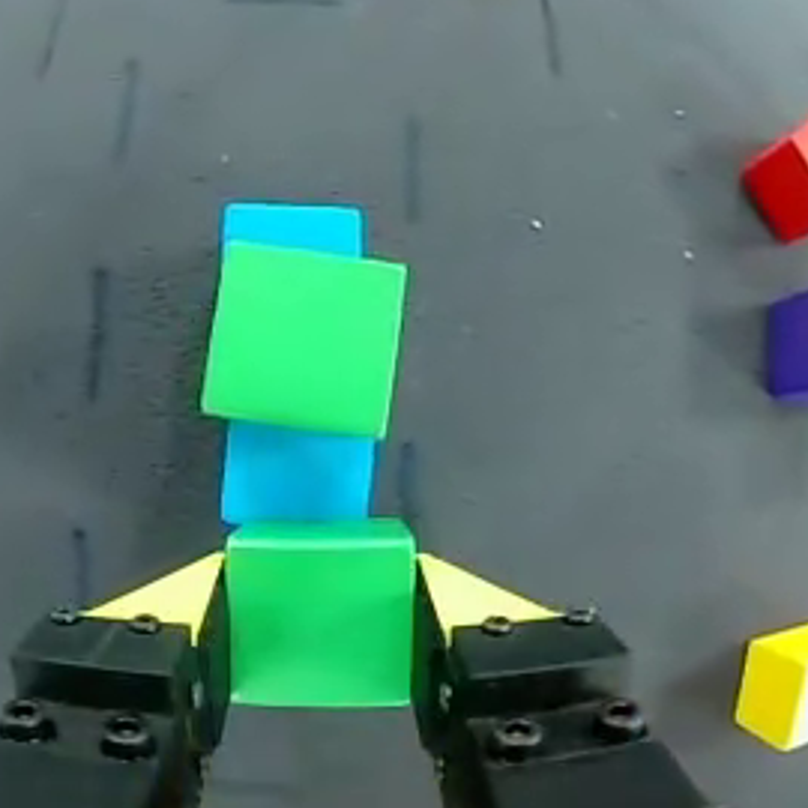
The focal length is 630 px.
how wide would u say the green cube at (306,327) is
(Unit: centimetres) around 3.0 cm
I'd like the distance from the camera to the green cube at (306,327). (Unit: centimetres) around 10.3 cm
